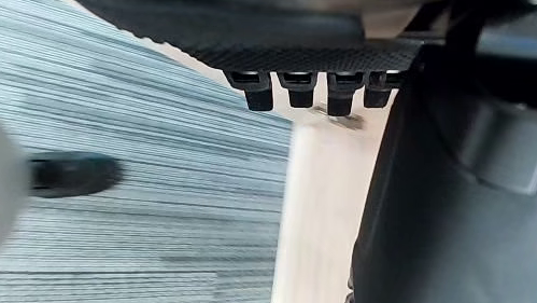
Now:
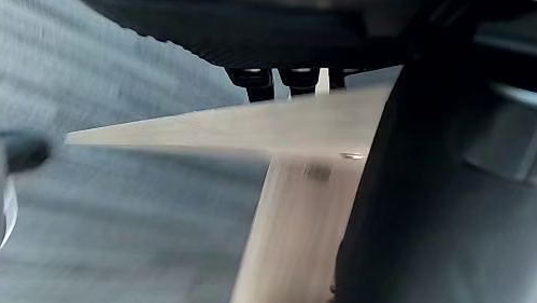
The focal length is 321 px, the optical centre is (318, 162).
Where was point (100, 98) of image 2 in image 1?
[76, 90]
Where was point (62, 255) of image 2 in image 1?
[61, 276]
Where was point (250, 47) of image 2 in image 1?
on the gripper
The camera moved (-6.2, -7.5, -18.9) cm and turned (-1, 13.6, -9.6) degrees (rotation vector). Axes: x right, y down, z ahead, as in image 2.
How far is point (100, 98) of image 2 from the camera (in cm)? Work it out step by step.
Same point in image 1: (76, 90)
Lens distortion: small
Without the rotation = (76, 90) rotated by (1, -13.6, 9.6) degrees = (-52, 8)
Disparity in x = -52 − 100 = -152 px
Pixels from centre = -52 − 318 = -370 px
Depth = (focal length × move right − pixels from centre × move ahead) ÷ disparity = (321 × (-6.2) − (-370) × (-18.9)) ÷ (-152) = (-1990.2 − 6993) ÷ (-152) = -8983.2 ÷ (-152) = 59.1 cm
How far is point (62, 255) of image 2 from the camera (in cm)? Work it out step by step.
Same point in image 1: (61, 276)
Lens distortion: small
Without the rotation = (61, 276) rotated by (1, -13.6, 9.6) degrees = (-116, 237)
Disparity in x = -116 − 62 = -178 px
Pixels from centre = -116 − 318 = -434 px
Depth = (focal length × move right − pixels from centre × move ahead) ÷ disparity = (321 × (-6.2) − (-434) × (-18.9)) ÷ (-178) = (-1990.2 − 8202.6) ÷ (-178) = -10192.8 ÷ (-178) = 57.3 cm
